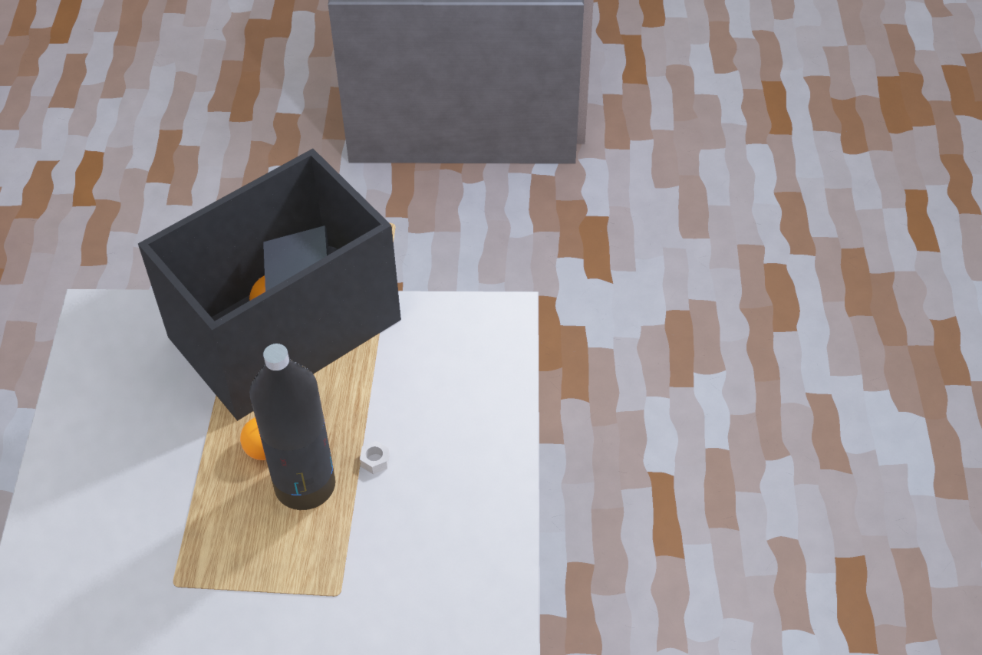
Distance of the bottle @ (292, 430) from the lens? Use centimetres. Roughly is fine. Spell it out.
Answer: One hundred seventy-nine centimetres
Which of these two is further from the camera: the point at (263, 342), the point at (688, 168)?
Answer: The point at (688, 168)
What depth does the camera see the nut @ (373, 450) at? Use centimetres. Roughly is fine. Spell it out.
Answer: Two hundred centimetres
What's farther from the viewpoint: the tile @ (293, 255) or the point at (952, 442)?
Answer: The point at (952, 442)
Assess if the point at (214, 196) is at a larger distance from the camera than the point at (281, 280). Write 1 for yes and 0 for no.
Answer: 1
